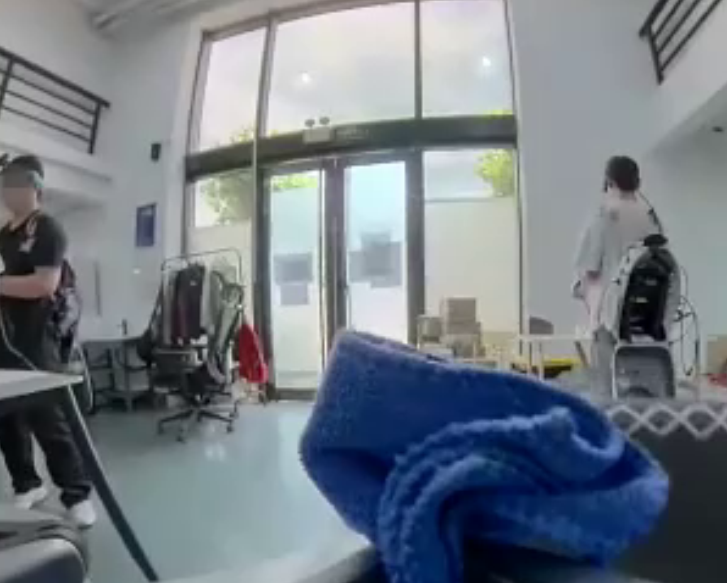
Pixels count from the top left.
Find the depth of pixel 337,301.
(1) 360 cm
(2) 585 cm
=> (1)
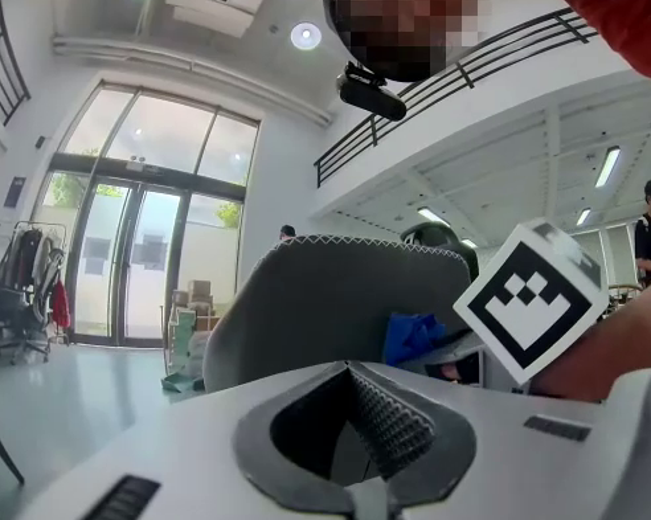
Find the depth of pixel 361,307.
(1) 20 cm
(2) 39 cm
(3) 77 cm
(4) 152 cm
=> (1)
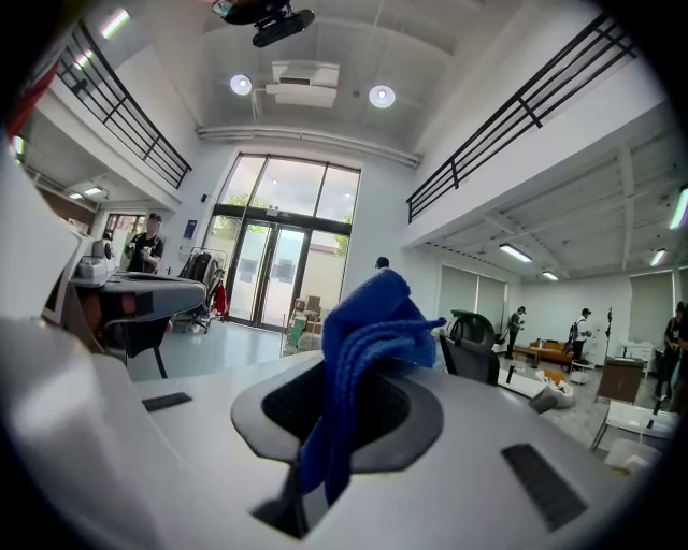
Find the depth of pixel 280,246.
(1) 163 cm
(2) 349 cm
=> (2)
